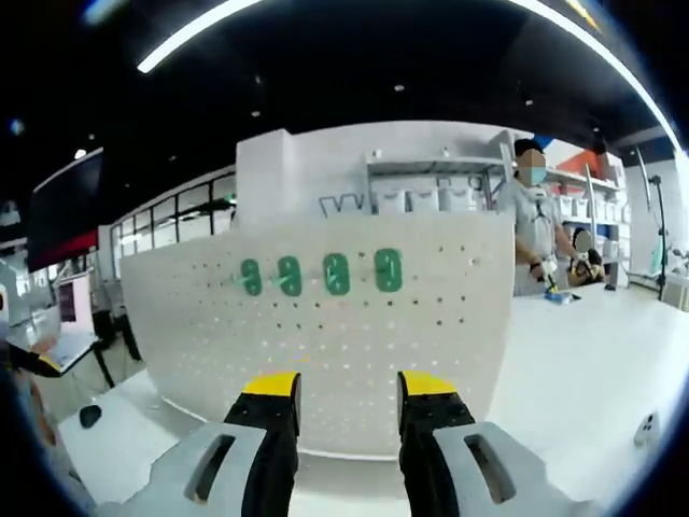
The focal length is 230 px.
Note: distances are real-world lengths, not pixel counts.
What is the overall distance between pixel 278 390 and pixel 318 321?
159 mm

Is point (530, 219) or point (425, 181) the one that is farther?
point (425, 181)

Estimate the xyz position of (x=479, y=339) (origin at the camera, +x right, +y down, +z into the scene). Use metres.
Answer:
(0.148, 0.083, 0.219)

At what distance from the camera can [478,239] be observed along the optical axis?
205 millimetres

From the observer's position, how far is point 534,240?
1049mm

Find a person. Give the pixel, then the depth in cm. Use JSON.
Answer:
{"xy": [535, 221], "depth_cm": 102.0}

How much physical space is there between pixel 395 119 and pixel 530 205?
2020 mm

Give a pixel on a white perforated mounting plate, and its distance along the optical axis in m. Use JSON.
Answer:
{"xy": [323, 323], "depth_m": 0.244}

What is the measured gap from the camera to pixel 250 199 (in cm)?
257.8

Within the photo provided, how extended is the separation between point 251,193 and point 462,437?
117.12 inches

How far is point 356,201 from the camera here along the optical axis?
2.641 metres

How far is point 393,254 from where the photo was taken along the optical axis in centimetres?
22.1

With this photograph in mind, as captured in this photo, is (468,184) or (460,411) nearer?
(460,411)

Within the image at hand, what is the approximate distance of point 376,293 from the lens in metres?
0.229

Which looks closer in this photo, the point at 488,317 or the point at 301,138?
the point at 488,317

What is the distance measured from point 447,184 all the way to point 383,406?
2705 mm

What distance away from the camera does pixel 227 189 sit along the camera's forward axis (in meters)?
3.358

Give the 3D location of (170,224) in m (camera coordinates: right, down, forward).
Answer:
(-3.720, -0.882, 3.641)

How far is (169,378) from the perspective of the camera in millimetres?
332
